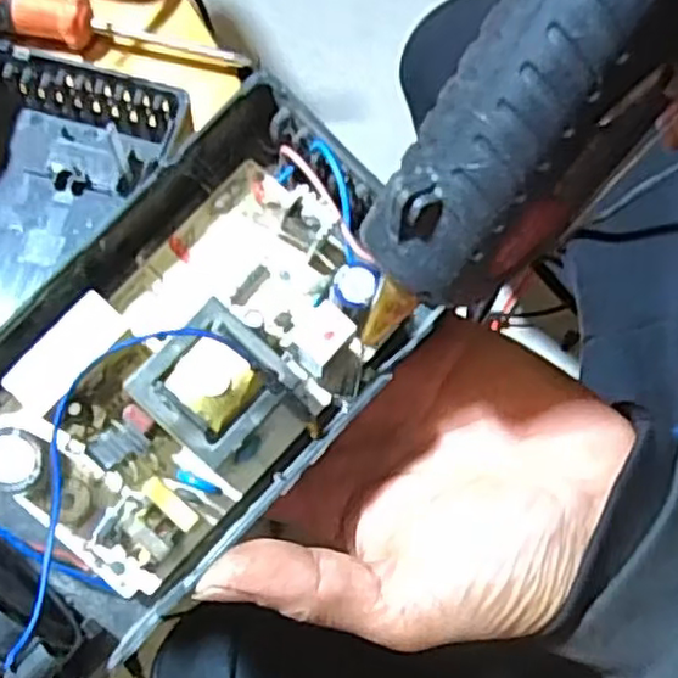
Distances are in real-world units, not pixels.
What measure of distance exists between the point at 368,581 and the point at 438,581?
0.067ft

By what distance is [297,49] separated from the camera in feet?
3.535

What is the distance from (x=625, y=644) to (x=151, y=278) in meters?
0.183

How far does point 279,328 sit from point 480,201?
0.087 m

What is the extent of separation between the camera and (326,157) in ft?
0.829

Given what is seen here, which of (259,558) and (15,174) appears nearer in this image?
(259,558)

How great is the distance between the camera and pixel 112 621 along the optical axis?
24.1cm

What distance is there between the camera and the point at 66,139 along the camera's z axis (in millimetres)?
344

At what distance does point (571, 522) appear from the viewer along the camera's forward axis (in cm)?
24.2

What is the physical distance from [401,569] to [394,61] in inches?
36.26

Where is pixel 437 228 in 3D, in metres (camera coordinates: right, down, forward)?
(0.022, -0.024, 0.195)

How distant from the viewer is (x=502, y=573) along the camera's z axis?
0.753 ft

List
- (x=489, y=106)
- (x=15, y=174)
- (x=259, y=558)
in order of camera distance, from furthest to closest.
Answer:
(x=15, y=174)
(x=259, y=558)
(x=489, y=106)

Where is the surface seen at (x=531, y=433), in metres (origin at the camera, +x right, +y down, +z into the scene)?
(0.060, 0.030, 0.256)

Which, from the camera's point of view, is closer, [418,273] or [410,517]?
[418,273]

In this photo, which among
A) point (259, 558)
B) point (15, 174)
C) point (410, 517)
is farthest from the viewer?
point (15, 174)

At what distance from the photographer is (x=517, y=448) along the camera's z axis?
25.5 cm

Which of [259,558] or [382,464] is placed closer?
[259,558]

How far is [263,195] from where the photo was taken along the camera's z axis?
0.266 meters

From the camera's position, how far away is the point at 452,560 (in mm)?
235

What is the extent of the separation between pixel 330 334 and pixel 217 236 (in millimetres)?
55

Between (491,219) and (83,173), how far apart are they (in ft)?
0.659

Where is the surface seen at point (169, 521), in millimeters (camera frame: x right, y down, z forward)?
(-49, 53, 229)
